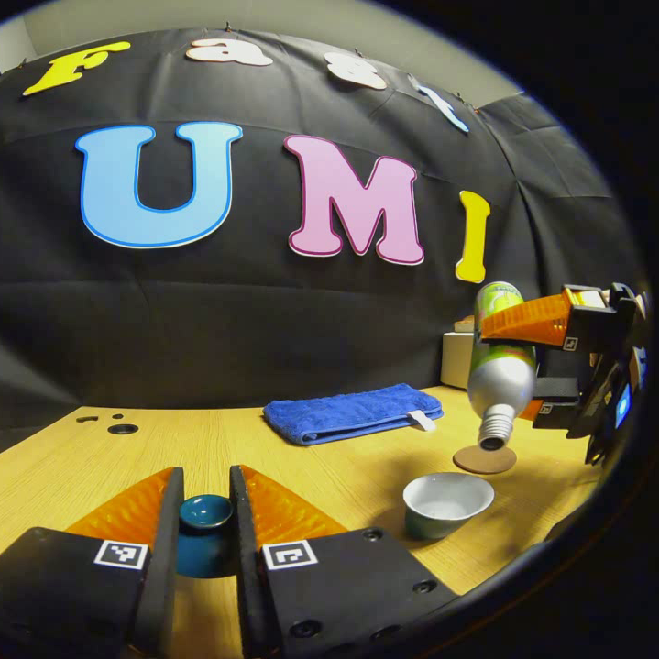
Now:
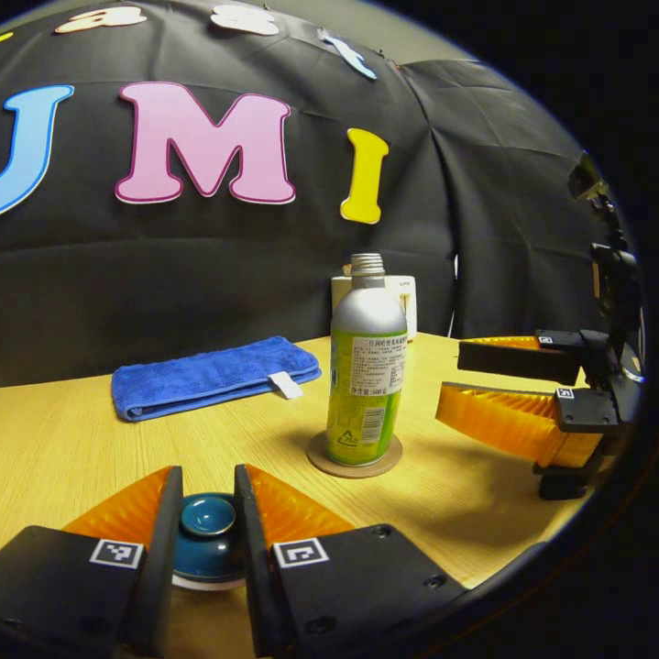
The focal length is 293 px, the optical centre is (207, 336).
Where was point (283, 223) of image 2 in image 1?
[412, 281]
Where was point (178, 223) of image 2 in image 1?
[335, 276]
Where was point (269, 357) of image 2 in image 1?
[404, 399]
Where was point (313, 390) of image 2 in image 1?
[442, 425]
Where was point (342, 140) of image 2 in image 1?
[456, 203]
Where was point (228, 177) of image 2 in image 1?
[376, 238]
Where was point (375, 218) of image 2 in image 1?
[481, 278]
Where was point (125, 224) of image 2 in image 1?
[294, 272]
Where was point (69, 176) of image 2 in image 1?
[246, 218]
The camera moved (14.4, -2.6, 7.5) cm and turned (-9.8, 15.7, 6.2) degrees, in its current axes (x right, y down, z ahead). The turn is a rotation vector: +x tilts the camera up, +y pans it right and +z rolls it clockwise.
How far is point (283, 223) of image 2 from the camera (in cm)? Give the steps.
In image 1: (412, 281)
Lens distortion: too large to triangulate
Estimated depth ≈ 57.1 cm
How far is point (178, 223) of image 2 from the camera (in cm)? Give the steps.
In image 1: (335, 276)
Lens distortion: too large to triangulate
Estimated depth ≈ 49.9 cm
